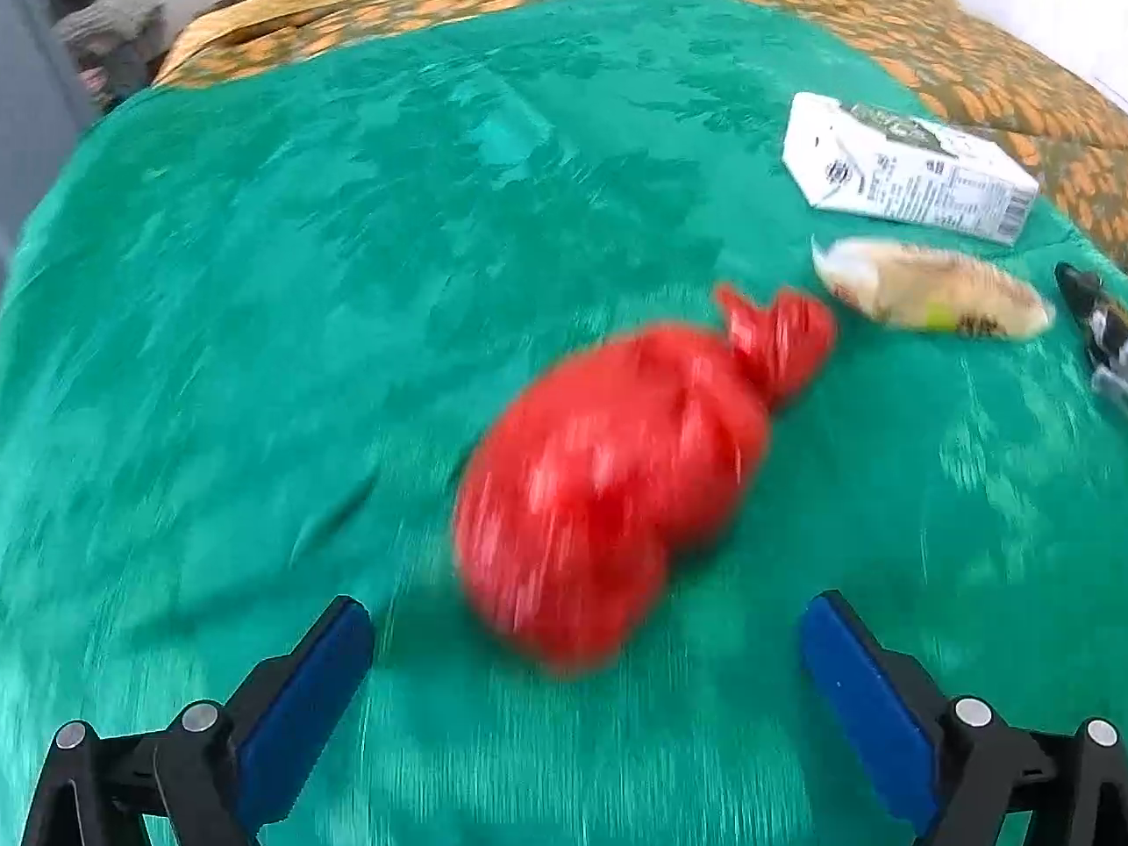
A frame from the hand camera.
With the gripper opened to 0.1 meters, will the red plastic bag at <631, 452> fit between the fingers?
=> Yes.
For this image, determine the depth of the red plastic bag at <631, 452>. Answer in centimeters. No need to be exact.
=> 10 centimeters.
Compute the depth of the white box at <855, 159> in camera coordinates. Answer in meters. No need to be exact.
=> 0.17 meters.
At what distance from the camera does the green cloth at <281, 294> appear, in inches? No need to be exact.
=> 7 inches.
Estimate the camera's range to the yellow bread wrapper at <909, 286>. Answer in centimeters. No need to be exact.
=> 14 centimeters.
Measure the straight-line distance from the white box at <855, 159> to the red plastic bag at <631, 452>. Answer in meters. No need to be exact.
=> 0.17 meters.
